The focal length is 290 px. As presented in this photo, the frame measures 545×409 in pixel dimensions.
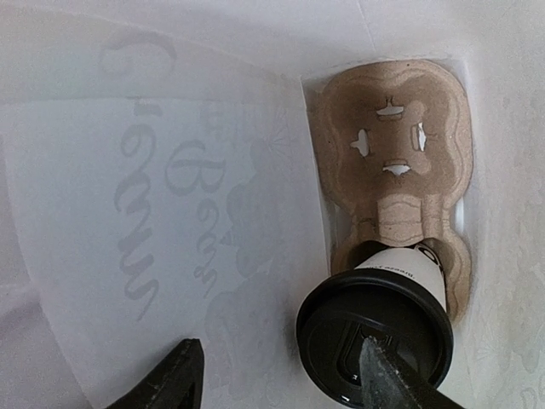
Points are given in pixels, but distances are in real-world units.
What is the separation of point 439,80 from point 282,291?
18.3 cm

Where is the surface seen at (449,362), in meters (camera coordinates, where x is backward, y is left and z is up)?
(-0.120, -0.093, -0.086)

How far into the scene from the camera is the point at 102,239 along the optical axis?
3.07 inches

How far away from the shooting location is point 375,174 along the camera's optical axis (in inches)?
8.16

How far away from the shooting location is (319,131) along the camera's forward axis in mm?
212

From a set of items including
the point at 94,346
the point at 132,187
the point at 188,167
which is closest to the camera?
the point at 94,346

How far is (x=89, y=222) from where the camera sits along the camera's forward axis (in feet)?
0.24

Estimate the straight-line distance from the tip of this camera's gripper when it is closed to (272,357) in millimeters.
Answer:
60

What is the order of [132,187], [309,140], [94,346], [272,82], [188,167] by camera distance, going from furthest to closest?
1. [309,140]
2. [272,82]
3. [188,167]
4. [132,187]
5. [94,346]

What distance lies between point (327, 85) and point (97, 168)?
18.0 cm

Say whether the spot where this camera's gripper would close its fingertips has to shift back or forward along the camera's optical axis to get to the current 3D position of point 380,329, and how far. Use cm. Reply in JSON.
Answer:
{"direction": "forward", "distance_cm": 3.2}

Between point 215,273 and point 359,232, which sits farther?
point 359,232

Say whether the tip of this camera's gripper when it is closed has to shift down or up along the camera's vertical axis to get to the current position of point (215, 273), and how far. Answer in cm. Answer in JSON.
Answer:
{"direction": "up", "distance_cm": 2.5}

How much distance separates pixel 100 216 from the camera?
0.256 feet

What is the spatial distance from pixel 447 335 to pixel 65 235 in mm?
170

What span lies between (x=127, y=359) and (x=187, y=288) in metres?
0.04

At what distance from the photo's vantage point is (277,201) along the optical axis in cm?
16.5

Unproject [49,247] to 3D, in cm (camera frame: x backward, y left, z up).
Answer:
(-6.2, 6.3, -1.3)

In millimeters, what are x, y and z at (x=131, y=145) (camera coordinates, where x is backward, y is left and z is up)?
(-90, 50, 20)

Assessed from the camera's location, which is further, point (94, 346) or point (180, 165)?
point (180, 165)

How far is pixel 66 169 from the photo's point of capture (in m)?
0.07

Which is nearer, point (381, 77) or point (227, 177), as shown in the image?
point (227, 177)

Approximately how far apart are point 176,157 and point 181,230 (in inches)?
1.12

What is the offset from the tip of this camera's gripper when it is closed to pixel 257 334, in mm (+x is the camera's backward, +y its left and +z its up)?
(-44, 11, -13)

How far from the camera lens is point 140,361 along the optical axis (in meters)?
0.08

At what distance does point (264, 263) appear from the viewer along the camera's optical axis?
14.8 cm

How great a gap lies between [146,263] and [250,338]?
0.226ft
